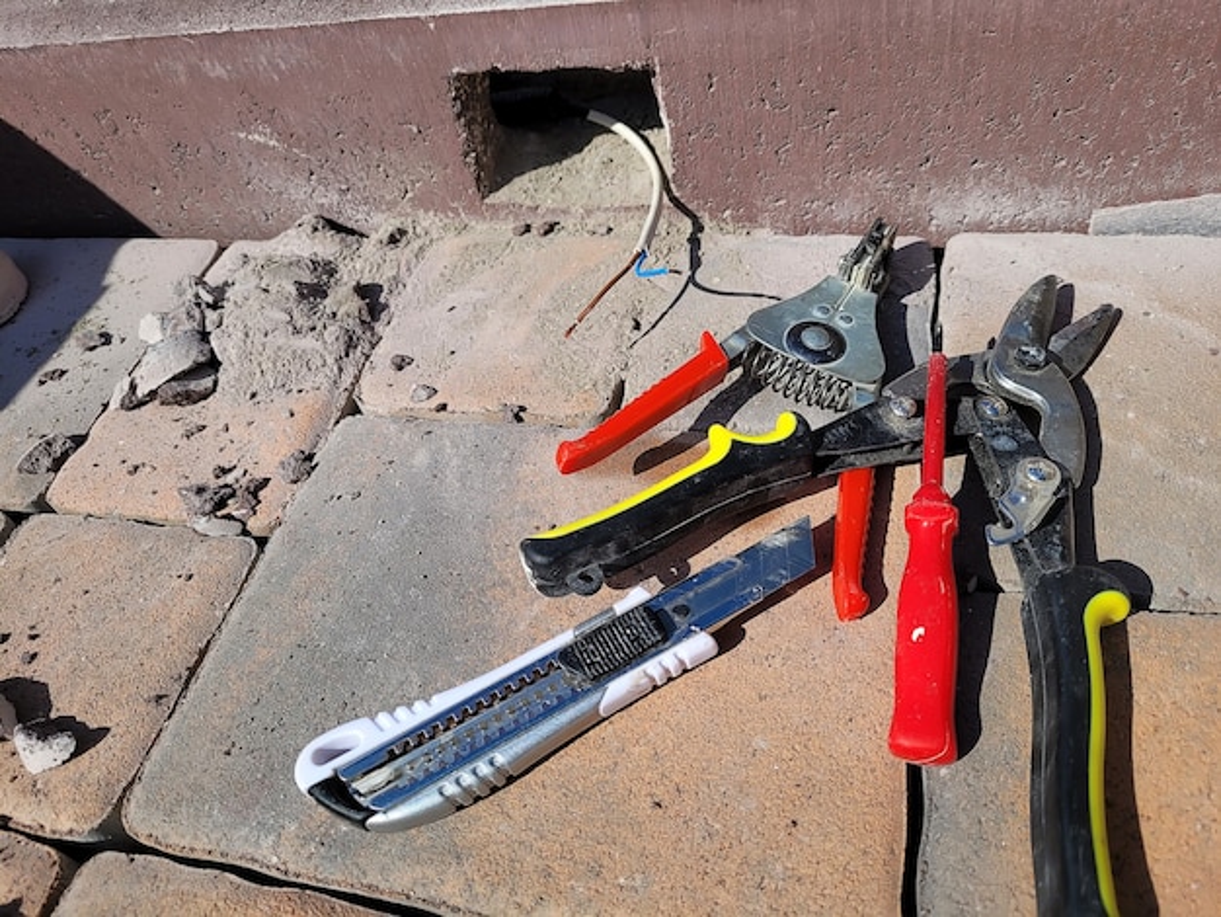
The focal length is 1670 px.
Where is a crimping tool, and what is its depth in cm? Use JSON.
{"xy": [794, 369], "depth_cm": 63.3}
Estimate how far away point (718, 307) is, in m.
0.70
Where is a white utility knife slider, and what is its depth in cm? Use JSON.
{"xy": [537, 695], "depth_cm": 55.7}
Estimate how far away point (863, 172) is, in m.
0.70
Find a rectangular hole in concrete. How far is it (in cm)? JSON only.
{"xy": [558, 135], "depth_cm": 78.7}
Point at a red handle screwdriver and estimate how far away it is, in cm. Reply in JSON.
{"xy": [929, 603], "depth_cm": 54.7}
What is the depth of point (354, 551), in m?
0.64
